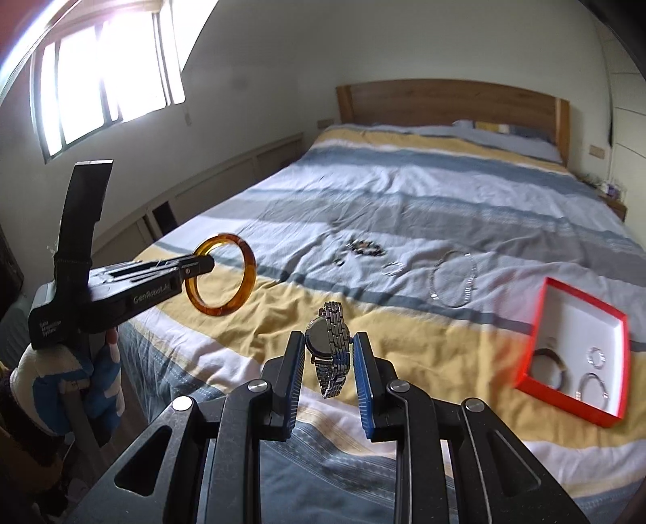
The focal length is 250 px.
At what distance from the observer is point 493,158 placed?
100.1 cm

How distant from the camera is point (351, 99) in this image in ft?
5.414

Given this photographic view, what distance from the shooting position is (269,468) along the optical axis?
0.609ft

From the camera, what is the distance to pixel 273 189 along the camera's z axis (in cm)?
94.8

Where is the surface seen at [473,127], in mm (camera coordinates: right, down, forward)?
(992, -1013, 1267)

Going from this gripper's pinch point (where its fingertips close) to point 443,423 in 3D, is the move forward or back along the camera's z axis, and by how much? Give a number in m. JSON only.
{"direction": "back", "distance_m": 0.068}

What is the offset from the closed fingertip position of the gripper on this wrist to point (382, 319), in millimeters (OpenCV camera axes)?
(80, 30, 234)

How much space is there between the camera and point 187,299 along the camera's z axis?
0.475m

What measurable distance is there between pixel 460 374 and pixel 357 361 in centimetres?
24.3

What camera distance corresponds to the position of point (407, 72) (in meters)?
1.329

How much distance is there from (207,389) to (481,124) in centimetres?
196.6

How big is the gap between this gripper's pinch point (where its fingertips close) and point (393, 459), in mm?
172

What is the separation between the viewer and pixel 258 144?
1.706 metres

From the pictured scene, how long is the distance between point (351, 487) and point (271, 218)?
0.678 m

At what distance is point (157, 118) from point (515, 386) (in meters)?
1.775

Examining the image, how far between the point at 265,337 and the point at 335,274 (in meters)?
0.178

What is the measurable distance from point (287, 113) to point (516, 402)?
2.356m

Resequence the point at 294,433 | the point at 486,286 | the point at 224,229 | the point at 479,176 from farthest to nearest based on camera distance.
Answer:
the point at 479,176
the point at 224,229
the point at 486,286
the point at 294,433

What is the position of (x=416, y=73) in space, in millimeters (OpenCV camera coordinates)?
(647, -1486, 1303)

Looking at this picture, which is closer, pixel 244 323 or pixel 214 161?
pixel 244 323

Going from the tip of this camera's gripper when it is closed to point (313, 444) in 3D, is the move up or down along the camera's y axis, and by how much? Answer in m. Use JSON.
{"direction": "down", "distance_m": 0.132}

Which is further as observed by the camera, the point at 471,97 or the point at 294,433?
the point at 471,97

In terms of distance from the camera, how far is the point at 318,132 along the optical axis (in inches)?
79.92

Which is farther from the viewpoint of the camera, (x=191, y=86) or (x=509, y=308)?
(x=191, y=86)

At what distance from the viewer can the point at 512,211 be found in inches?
21.57

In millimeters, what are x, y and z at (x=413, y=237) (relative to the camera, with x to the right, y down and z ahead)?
(183, -82, 516)

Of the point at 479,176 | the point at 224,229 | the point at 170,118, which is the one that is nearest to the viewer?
the point at 224,229
